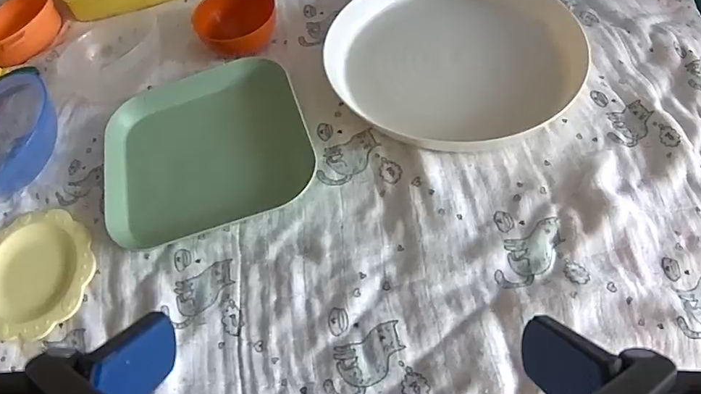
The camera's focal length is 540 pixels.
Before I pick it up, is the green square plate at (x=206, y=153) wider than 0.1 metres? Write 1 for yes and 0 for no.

1

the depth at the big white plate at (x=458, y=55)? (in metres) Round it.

0.38

